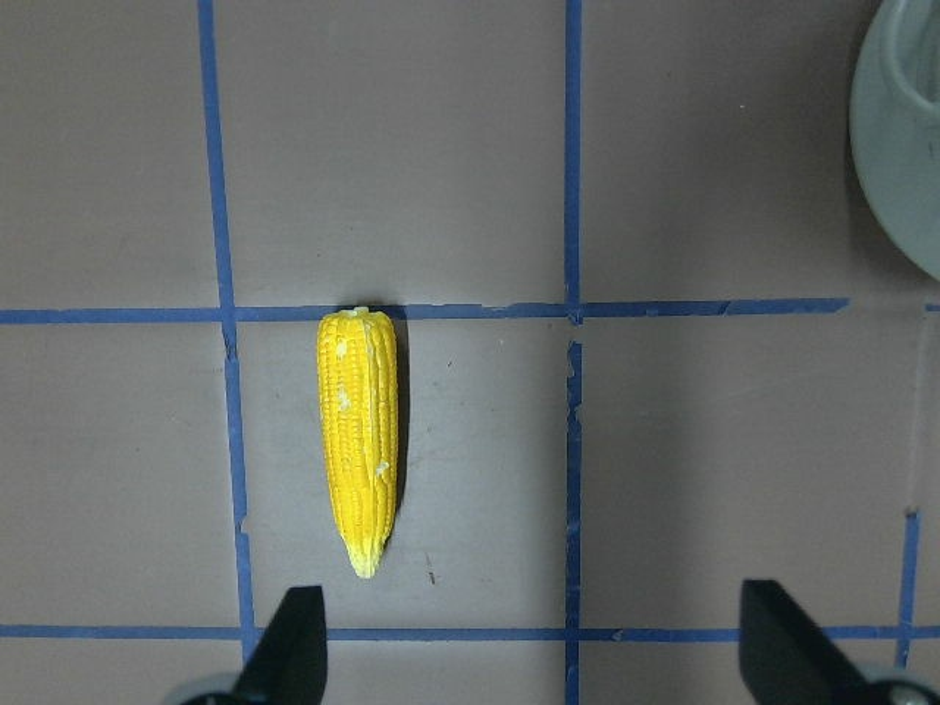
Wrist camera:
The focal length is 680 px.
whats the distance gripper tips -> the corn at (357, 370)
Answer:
284 mm
